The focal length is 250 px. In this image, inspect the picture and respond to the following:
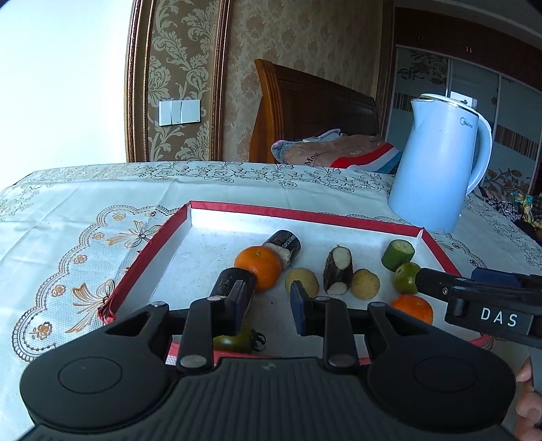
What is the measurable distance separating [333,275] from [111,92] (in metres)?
0.834

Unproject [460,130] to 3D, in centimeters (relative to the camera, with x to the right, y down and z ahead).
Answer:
(31.4, -15.6, 30.5)

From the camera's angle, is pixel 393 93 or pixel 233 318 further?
pixel 393 93

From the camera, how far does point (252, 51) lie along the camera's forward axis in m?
1.003

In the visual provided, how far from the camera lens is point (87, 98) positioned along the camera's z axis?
577 mm

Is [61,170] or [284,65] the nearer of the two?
[61,170]

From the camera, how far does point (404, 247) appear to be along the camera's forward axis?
0.861 feet

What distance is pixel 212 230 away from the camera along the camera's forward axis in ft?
1.020

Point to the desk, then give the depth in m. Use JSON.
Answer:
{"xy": [84, 221], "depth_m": 0.300}

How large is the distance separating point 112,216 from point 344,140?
4.548 ft

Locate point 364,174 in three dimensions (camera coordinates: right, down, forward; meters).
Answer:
(0.248, -0.132, 0.614)

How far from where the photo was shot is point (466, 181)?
13.67 inches

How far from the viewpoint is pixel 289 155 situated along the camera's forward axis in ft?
3.578

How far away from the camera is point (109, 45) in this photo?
1.739 ft

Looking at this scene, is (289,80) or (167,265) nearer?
(167,265)

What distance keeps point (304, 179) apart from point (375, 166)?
3.303 feet

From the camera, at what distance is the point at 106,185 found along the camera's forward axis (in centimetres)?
41.4

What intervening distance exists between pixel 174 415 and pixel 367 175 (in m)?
0.654
